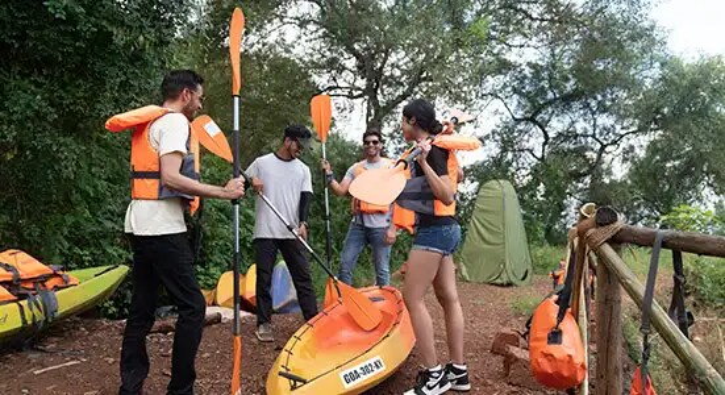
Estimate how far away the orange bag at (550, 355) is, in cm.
238.3
